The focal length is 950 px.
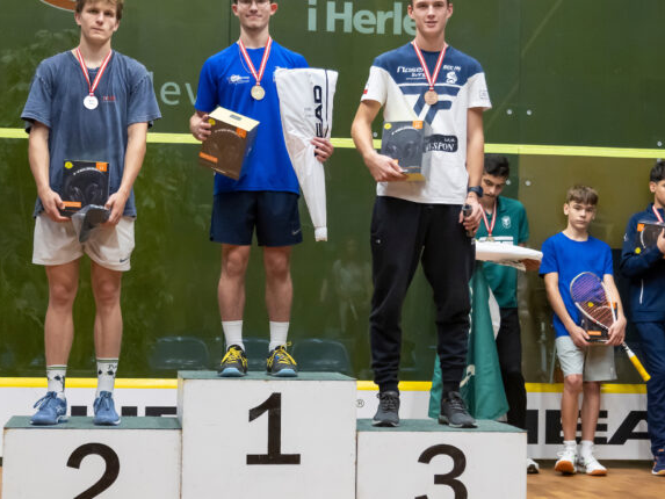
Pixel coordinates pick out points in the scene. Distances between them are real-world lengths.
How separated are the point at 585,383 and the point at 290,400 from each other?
2.50 m

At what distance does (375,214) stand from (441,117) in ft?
1.48

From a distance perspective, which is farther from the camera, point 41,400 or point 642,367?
point 642,367

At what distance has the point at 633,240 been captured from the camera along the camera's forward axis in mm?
5640

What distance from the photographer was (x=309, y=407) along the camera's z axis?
11.9ft

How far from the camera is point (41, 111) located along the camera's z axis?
356cm

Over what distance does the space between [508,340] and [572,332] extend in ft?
1.26

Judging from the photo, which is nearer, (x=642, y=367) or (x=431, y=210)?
(x=431, y=210)

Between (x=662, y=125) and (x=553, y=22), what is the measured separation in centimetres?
92

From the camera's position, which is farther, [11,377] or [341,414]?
[11,377]

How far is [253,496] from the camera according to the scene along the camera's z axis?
11.7ft

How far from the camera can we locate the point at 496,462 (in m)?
3.65

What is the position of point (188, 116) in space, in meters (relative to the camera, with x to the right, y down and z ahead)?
(-0.83, -0.77, 5.43)

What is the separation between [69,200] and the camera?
11.5 feet

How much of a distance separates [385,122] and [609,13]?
110 inches

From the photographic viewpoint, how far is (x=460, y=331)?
3.77m

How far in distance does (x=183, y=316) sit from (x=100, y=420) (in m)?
1.87

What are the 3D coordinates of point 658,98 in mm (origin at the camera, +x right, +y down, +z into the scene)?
(1995, -928, 5880)

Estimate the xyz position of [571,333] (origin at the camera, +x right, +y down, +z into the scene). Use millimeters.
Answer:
(1355, 478, 5428)

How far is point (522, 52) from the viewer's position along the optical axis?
5.74m

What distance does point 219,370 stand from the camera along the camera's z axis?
3828 mm
